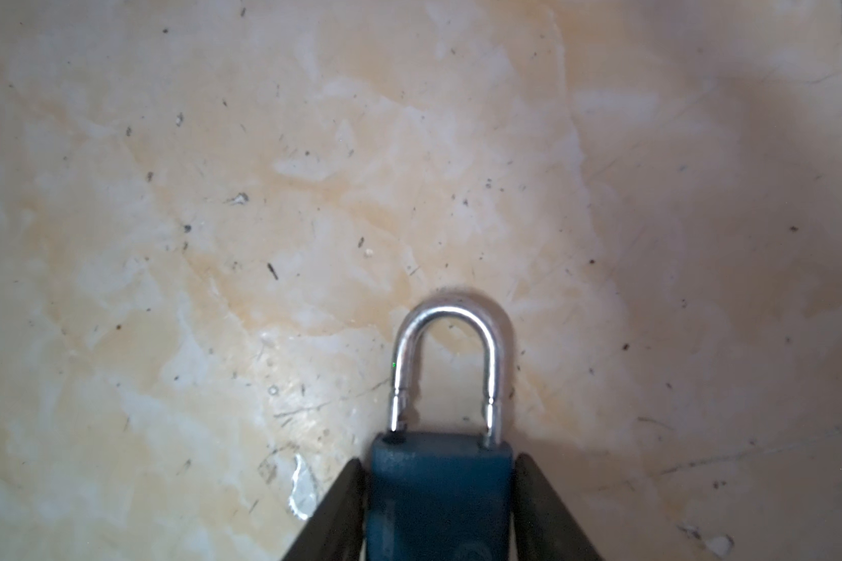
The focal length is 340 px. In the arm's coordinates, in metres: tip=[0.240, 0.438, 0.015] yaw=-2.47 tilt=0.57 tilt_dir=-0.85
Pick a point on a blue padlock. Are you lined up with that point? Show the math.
Blue padlock: pixel (437, 512)
Spot straight below the gripper: (429, 482)
Gap right in the picture ≈ 0.002 m
Gap up in the picture ≈ -0.002 m
Picture right, in the arm's axes = (cos(yaw), sin(yaw)) = (cos(-2.47), sin(-2.47)) = (-0.783, -0.622)
Picture up, in the arm's axes = (-sin(yaw), cos(yaw)) = (0.622, -0.783)
Move = gap right · picture right + gap up · picture up = 0.002 · (-0.783, -0.622) + (-0.002) · (0.622, -0.783) = (-0.003, 0.000) m
New position = tip + move = (0.240, 0.438) + (-0.003, 0.000) = (0.237, 0.438) m
Length of the move = √((-0.003)² + 0.000²) = 0.003 m
Lined up (within 0.02 m)? 0.003 < 0.02, so yes
